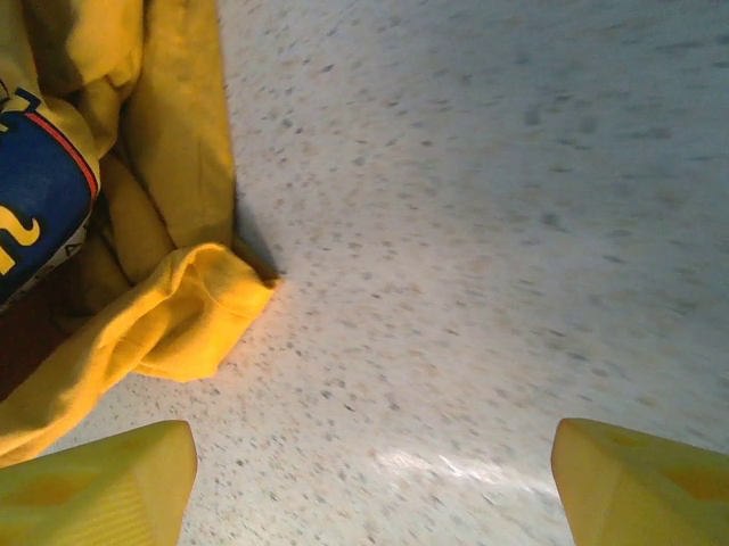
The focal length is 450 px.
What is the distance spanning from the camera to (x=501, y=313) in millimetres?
143

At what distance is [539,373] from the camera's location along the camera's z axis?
139 mm

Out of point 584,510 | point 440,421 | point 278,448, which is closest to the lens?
point 584,510

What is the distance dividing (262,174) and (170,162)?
5.0 centimetres

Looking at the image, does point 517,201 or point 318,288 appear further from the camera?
point 318,288

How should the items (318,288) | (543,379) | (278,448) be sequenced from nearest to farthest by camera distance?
(543,379) → (318,288) → (278,448)

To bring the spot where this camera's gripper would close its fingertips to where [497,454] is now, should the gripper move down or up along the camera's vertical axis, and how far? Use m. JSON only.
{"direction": "down", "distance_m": 0.025}

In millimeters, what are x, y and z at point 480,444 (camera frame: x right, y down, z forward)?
(39, 57, 151)

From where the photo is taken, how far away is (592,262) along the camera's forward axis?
0.420 feet

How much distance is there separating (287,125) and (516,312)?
0.117m

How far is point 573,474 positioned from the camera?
0.281 feet

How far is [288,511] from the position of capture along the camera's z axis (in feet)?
0.667

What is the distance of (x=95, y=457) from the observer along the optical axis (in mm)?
74

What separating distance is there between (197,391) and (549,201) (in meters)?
0.192

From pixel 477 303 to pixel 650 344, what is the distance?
0.164 feet

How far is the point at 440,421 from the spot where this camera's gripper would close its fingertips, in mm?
72

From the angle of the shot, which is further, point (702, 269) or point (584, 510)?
point (702, 269)

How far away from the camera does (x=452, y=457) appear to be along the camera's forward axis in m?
0.157

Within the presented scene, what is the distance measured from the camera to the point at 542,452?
14.0 cm

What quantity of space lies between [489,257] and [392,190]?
4.3cm

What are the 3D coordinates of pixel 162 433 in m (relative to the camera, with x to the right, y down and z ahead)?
(-0.038, 0.029, 0.083)

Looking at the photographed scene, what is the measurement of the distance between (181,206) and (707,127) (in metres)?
0.198

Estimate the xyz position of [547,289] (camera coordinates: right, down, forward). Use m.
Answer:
(0.055, 0.004, 0.135)

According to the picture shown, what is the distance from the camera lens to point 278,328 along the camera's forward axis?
0.644 feet

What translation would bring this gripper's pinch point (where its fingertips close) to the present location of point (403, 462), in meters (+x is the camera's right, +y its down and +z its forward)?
(0.013, 0.035, 0.075)

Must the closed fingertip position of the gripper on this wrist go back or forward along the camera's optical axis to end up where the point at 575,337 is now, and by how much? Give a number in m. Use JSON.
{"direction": "forward", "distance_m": 0.039}
